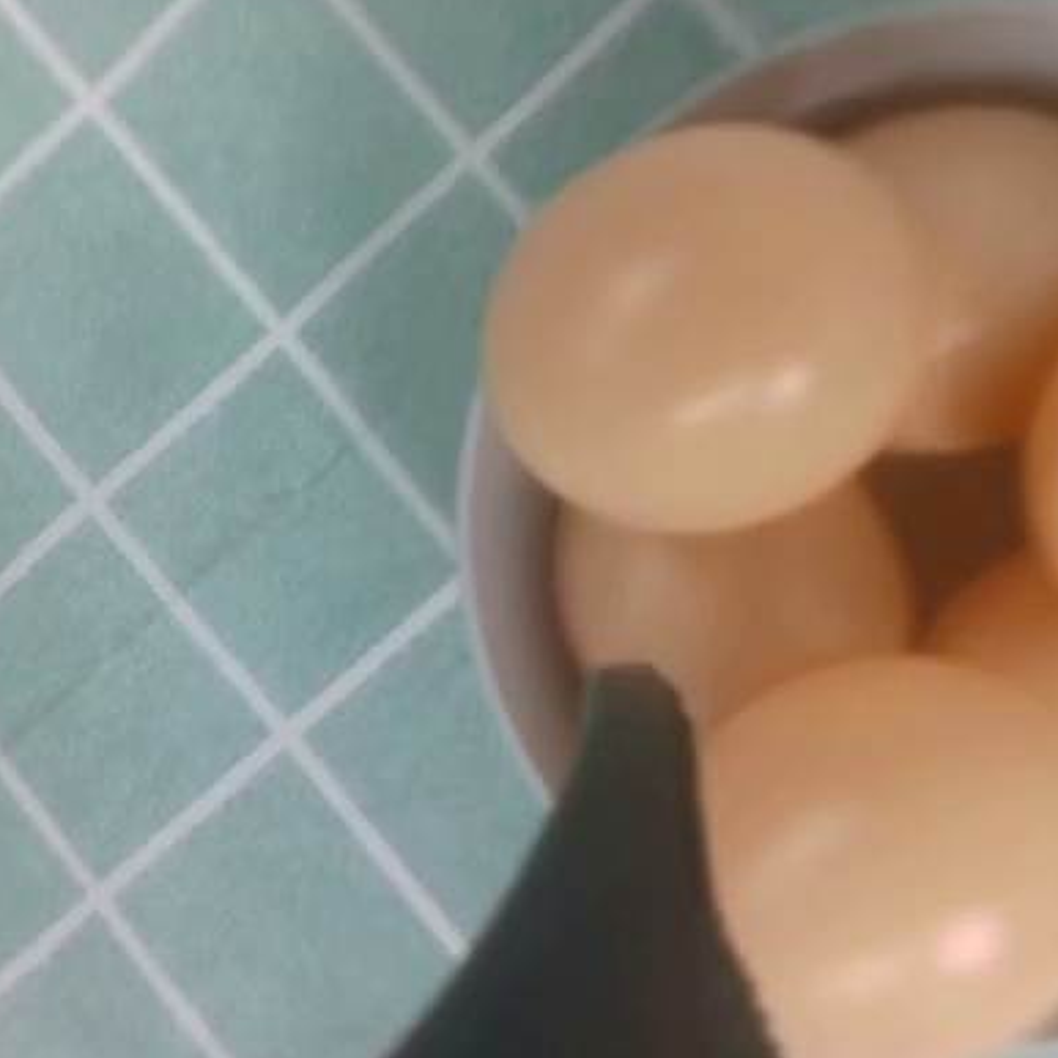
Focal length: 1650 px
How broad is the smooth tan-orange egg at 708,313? The span of the smooth tan-orange egg at 708,313 from edge to edge is 4.7 centimeters.
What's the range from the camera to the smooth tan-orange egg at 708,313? The distance between the camera and the smooth tan-orange egg at 708,313 comes out to 16.8 centimeters.
